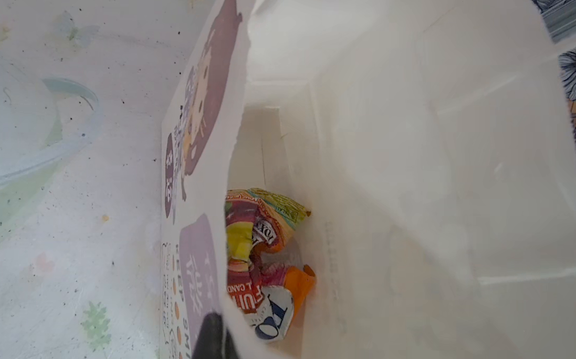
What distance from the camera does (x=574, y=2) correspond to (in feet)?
2.111

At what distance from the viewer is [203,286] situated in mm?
114

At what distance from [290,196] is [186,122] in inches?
7.80

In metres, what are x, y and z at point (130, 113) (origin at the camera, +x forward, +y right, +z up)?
(0.338, -0.163, 0.063)

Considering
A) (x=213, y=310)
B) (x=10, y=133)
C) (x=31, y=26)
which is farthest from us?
(x=31, y=26)

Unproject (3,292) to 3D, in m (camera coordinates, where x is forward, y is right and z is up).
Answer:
(0.263, -0.230, -0.086)

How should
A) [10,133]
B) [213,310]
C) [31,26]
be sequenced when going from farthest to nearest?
[31,26] > [10,133] > [213,310]

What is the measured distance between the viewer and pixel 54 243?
0.286 m

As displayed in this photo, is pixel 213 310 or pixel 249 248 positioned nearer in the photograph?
pixel 213 310

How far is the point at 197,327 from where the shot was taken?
0.123 metres

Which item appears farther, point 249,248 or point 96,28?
point 96,28

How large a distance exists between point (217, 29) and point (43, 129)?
26.2 centimetres

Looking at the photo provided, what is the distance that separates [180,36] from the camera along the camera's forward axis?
383mm

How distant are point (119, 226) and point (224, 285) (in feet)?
0.840

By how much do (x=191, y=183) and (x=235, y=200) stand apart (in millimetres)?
153

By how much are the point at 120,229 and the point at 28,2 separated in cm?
24.3

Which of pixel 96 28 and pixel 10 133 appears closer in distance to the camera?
pixel 10 133

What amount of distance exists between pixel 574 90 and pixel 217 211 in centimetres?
77.3

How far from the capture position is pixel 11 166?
0.279 meters

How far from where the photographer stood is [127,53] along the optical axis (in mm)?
350

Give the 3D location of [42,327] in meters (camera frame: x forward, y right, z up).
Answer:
(0.272, -0.200, -0.113)

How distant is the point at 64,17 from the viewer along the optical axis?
1.070 ft

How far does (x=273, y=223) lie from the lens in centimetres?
30.5
